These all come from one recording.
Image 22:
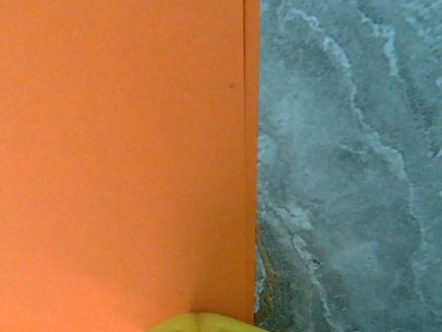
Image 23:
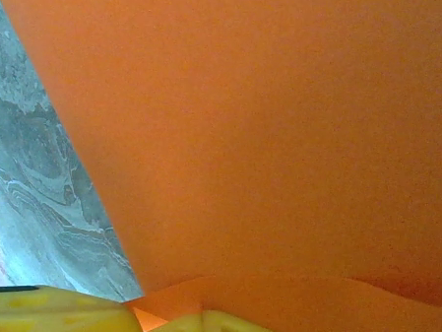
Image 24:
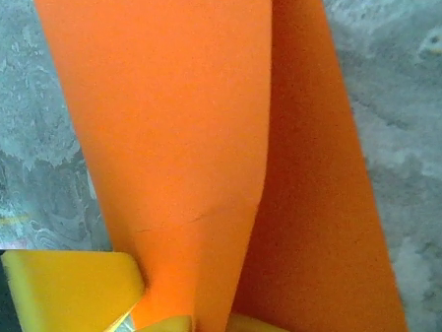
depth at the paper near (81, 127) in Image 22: 3 inches
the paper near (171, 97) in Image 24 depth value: 4 inches
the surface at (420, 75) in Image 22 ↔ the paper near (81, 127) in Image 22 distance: 3 inches
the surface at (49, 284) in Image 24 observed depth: 4 inches
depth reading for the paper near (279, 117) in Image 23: 2 inches
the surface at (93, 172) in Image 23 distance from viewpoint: 4 inches
